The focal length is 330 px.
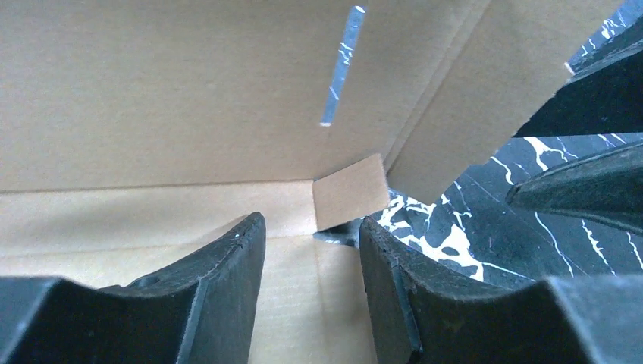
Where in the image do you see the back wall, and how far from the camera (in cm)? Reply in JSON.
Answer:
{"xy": [189, 91], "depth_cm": 10.0}

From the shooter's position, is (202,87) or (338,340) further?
(338,340)

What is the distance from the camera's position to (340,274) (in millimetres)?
148

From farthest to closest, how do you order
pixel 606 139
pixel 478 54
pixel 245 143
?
pixel 606 139, pixel 245 143, pixel 478 54

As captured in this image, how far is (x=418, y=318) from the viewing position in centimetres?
6.5

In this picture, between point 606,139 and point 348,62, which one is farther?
point 606,139

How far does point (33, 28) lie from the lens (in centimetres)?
8.0

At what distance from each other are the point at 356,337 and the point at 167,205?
0.100m

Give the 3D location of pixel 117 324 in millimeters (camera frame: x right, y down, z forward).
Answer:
(-28, 19, 45)

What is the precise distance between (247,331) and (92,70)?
0.095 meters

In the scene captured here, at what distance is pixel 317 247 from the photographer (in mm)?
151

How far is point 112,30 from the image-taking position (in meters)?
0.081

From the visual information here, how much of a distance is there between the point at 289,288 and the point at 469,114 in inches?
3.89

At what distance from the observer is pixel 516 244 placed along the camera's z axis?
0.176 metres

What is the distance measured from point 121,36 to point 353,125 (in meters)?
0.076

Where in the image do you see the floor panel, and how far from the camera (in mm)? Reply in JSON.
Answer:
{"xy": [114, 220], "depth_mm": 138}

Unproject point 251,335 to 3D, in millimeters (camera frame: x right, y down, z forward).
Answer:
(-24, 56, 122)

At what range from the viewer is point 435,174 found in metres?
0.141

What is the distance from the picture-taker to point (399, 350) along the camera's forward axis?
0.079m
